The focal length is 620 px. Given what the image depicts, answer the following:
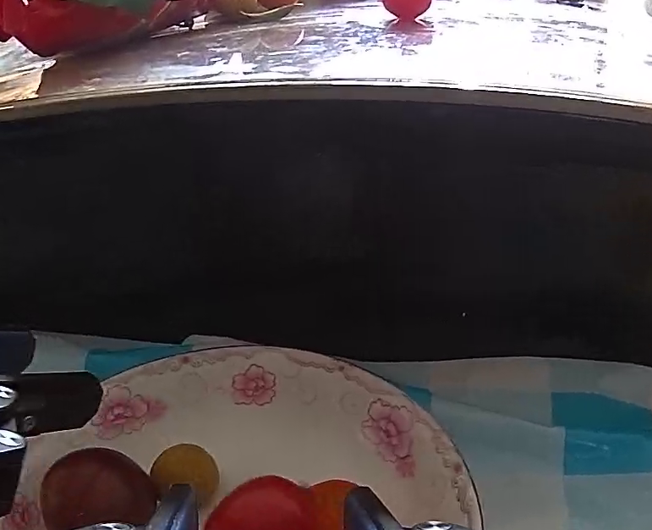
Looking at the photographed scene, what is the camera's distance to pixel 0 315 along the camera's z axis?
0.316 meters

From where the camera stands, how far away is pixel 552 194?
0.224m

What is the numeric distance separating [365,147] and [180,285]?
0.110 m

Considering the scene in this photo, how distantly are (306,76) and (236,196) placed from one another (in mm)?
59

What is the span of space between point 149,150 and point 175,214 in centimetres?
3.1

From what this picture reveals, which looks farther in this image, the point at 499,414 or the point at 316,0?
the point at 316,0

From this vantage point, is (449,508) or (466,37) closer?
(449,508)

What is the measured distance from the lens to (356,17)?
1.168 ft

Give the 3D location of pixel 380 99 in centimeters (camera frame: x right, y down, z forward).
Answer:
(1.9, -5.7, 21.0)

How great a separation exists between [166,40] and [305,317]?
17.3cm

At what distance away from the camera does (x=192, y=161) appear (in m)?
0.241

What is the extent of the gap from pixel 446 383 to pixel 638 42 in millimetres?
225

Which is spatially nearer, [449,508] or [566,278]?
[449,508]

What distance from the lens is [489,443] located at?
0.231 meters

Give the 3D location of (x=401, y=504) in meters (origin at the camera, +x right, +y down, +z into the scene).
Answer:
(0.027, 0.082, 0.205)

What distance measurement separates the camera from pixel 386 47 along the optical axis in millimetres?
259

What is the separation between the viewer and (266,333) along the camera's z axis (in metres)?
0.286

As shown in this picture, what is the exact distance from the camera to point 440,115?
0.211m

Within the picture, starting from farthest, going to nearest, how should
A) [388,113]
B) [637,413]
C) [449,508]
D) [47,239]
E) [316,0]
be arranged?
1. [316,0]
2. [47,239]
3. [637,413]
4. [388,113]
5. [449,508]

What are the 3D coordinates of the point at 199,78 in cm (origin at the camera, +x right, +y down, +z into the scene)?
(-4.6, -7.1, 22.7)

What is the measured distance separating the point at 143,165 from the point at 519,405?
18.4 centimetres

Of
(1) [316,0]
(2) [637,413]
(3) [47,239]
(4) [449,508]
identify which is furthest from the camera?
(1) [316,0]

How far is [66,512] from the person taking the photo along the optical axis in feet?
0.612
